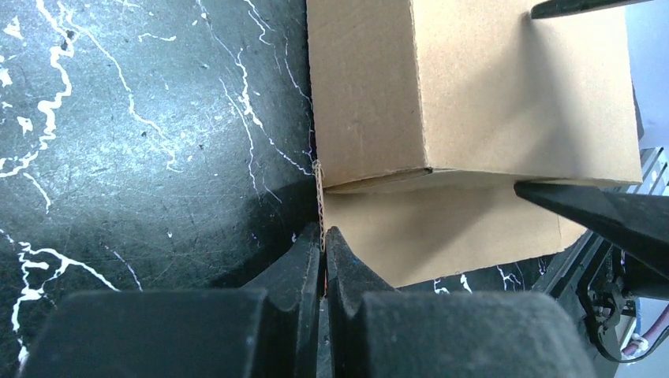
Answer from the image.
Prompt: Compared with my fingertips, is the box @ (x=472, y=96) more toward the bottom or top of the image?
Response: top

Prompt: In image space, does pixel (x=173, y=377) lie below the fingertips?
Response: yes

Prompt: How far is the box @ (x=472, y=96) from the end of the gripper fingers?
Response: 8.2cm

